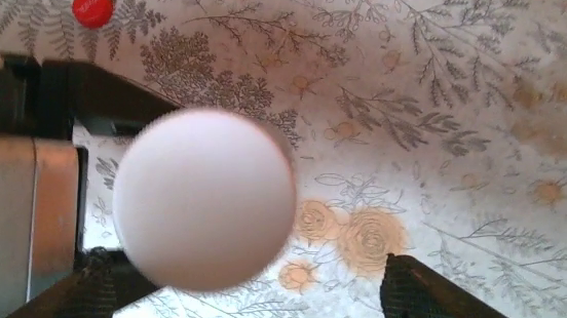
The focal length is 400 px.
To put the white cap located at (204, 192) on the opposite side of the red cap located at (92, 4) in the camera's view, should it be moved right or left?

left

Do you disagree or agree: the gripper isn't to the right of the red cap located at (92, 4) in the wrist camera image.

disagree

